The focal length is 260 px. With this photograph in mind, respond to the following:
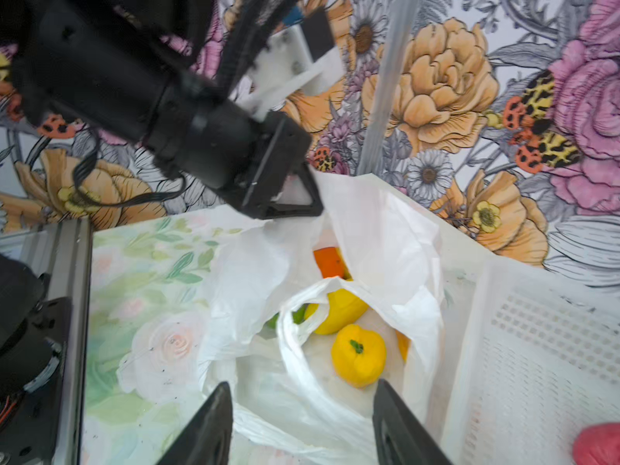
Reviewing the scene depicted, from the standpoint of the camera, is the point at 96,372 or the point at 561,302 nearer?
the point at 96,372

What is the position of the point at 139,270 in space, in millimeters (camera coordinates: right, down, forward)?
(-282, 59, 420)

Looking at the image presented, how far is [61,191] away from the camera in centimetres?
47.0

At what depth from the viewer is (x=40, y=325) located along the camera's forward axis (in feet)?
1.039

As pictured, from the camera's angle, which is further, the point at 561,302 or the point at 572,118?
the point at 572,118

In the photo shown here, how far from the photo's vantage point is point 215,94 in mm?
159

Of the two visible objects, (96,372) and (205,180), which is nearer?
(205,180)

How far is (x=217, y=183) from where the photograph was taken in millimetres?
179

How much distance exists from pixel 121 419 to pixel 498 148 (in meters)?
0.728

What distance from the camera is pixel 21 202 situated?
44.8cm

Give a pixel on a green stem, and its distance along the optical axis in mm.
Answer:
(354,343), 298 mm

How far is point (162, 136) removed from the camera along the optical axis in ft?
0.508

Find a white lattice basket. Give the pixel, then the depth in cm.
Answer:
[542, 341], 35.9 cm

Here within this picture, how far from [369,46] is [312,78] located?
0.557m

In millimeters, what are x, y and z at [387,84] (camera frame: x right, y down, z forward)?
(202, -360, 709)

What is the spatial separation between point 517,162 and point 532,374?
362 millimetres

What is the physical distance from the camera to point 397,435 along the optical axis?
0.067 meters

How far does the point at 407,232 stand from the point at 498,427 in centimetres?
22.9

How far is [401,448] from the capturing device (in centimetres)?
6.5

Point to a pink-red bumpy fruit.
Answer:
(619,446)
